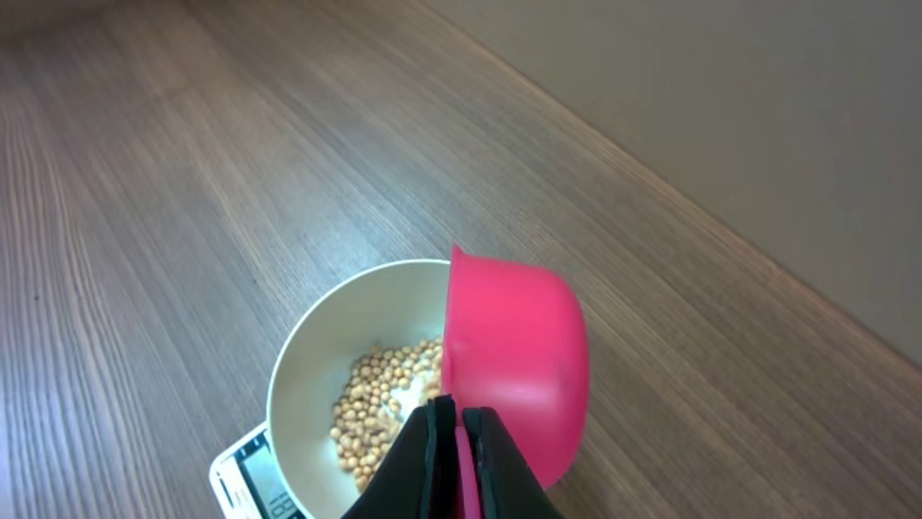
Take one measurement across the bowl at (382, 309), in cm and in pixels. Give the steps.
Physical size ≈ 14.3 cm
Edge pixels: (286, 487), (402, 262)
Size in the image = √((402 - 286)² + (487 - 262)²) = 253 px
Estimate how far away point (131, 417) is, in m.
0.356
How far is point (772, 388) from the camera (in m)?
0.360
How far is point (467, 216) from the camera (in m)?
0.454
